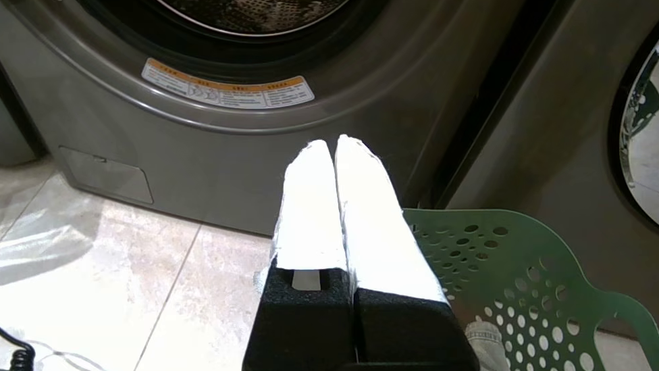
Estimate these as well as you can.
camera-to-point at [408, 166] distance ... 650 mm
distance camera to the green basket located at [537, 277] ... 604 mm
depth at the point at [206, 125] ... 617 mm
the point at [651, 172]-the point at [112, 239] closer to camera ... the point at [651, 172]
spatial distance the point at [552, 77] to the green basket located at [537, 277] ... 270 mm
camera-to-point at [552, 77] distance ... 481 mm
